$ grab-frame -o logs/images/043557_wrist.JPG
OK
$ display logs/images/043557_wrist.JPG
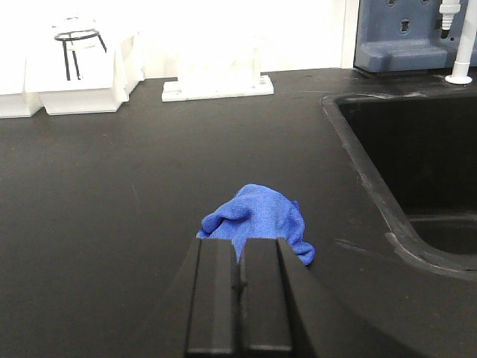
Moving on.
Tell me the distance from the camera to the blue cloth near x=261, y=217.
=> 29.8 cm
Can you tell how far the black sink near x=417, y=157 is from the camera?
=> 73.9 cm
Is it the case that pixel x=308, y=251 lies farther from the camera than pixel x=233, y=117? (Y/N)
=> N
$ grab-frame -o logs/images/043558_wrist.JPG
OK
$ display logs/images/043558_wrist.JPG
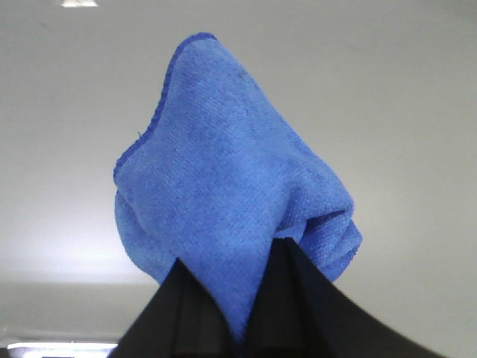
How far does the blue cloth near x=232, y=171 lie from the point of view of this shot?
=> 11.0 cm
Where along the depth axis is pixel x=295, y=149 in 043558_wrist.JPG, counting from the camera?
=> 12.9 cm
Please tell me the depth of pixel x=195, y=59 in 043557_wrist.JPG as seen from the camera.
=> 71.1 cm
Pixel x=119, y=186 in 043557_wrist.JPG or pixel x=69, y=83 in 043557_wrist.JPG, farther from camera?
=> Pixel x=69, y=83 in 043557_wrist.JPG
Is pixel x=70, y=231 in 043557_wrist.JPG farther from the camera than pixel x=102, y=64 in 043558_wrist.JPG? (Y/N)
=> N
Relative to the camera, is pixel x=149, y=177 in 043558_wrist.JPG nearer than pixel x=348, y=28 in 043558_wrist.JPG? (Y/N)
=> Y
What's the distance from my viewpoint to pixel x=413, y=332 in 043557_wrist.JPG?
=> 26.8 cm
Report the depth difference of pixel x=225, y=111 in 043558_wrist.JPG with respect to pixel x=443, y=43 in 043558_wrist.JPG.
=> -124.2 cm
